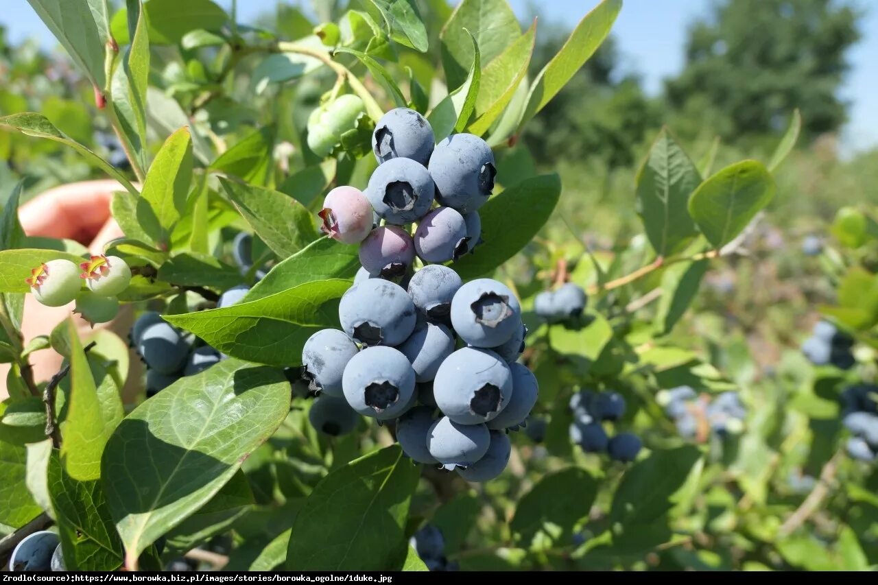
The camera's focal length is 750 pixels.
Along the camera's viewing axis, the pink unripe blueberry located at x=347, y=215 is 159mm out.
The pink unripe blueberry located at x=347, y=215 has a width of 12mm.
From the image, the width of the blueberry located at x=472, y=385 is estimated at 16mm.
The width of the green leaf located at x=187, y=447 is 25mm.
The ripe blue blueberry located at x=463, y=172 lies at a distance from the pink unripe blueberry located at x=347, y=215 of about 27mm.
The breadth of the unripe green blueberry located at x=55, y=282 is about 11mm.
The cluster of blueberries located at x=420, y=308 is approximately 46mm in width.
